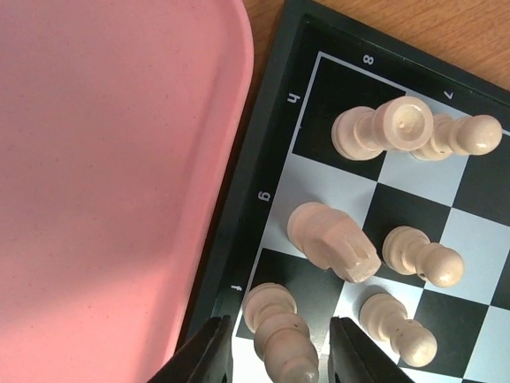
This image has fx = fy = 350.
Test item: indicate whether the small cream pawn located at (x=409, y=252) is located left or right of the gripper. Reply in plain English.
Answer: right
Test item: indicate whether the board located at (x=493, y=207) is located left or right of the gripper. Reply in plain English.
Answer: right
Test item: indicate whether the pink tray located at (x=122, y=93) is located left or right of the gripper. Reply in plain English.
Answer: left
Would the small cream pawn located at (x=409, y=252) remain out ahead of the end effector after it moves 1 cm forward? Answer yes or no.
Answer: Yes.
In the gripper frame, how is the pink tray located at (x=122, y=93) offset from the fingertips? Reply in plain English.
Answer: Move 5.1 cm to the left, 6.0 cm up and 4.3 cm forward.
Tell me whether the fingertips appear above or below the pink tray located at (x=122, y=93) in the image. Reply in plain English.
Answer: In the image, the fingertips are below the pink tray located at (x=122, y=93).
